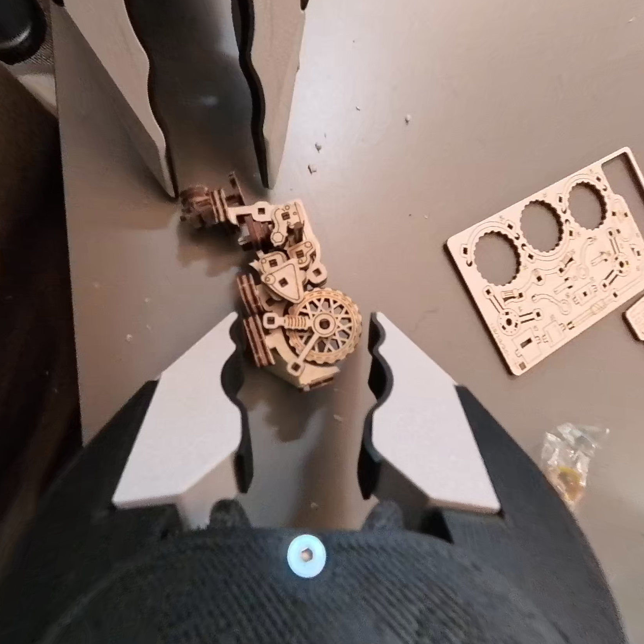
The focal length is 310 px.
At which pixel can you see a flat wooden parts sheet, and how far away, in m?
(565, 261), 0.208 m

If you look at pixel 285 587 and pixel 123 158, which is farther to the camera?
pixel 123 158

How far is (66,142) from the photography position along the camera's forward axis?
145 millimetres

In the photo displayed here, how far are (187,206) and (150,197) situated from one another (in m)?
0.026

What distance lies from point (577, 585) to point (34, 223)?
20.5 cm

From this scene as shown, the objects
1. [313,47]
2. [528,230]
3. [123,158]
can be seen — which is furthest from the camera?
[528,230]

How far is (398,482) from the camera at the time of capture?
6.6cm

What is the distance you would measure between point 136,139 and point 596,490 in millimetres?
309

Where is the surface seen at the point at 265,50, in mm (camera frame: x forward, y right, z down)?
(126, -22, -103)

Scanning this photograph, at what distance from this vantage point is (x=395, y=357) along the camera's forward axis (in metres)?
0.102

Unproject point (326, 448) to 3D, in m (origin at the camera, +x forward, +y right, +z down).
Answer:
(0.156, 0.002, 0.065)

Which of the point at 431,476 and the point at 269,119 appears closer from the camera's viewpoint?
the point at 431,476

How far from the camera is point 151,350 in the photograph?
14.2 cm

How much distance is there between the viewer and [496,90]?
216 millimetres

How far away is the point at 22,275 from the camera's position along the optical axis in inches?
5.03

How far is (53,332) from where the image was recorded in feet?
0.445

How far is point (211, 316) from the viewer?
0.151 metres

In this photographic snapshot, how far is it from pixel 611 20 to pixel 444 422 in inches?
13.69

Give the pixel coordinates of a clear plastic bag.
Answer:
(569, 459)
